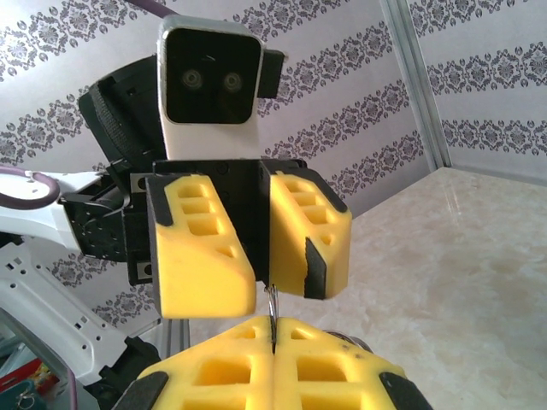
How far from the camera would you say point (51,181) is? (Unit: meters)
I'd estimate 0.301 m.
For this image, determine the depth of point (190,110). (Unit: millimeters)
Looks like 159 mm.
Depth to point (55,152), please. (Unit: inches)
It's 25.6 in away.
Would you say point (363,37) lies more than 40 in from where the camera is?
No
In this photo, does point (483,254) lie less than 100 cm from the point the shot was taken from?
Yes
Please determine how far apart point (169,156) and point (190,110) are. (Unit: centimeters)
Looks like 2.5 cm.
